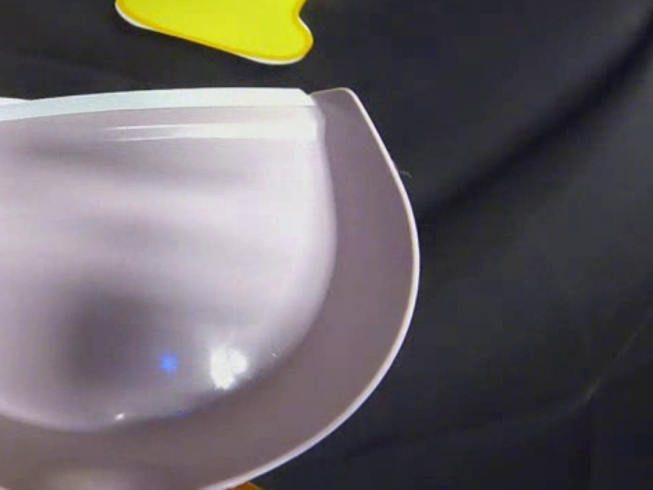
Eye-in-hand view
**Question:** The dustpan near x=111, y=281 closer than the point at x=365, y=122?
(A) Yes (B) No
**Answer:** A

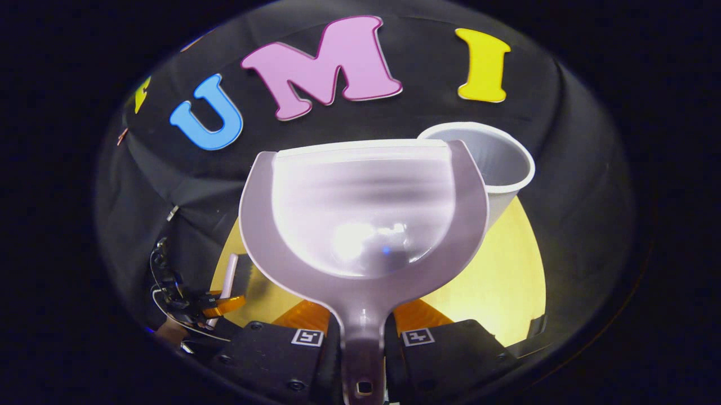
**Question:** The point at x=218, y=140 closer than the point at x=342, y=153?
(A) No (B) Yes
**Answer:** A

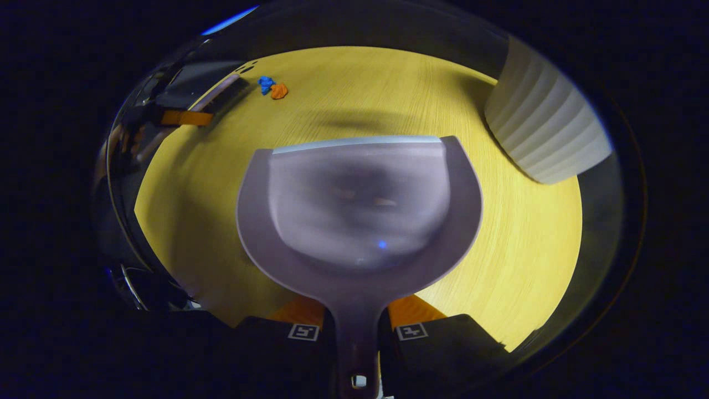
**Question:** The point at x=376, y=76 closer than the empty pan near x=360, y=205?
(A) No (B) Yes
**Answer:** A

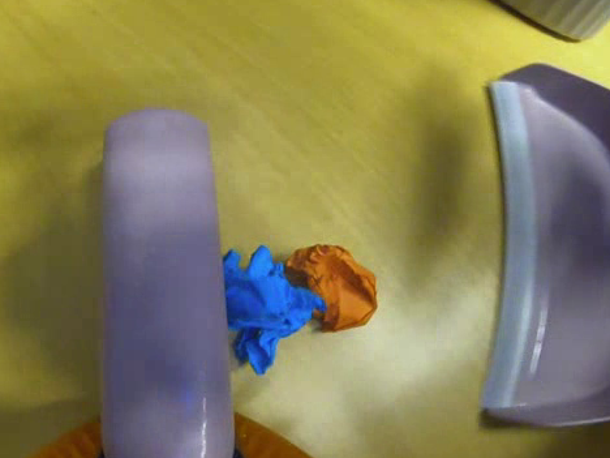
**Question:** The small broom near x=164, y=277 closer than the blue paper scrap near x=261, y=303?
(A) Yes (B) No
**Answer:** A

